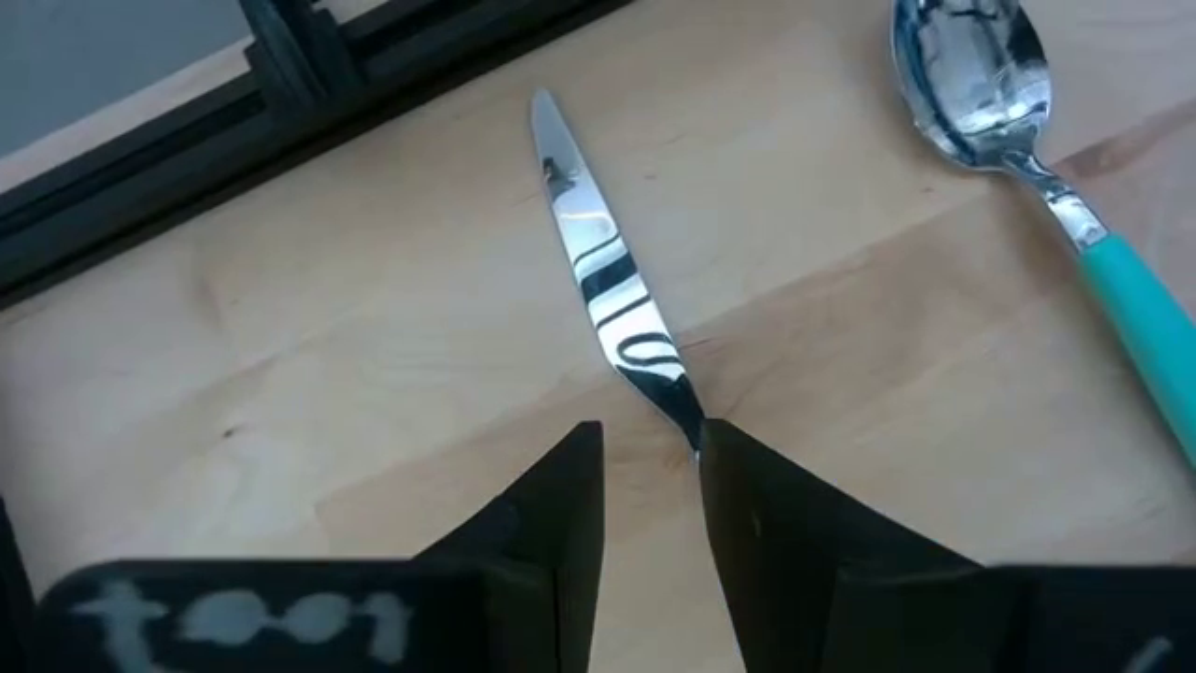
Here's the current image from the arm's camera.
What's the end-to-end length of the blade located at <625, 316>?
~0.095 m
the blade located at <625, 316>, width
~0.017 m
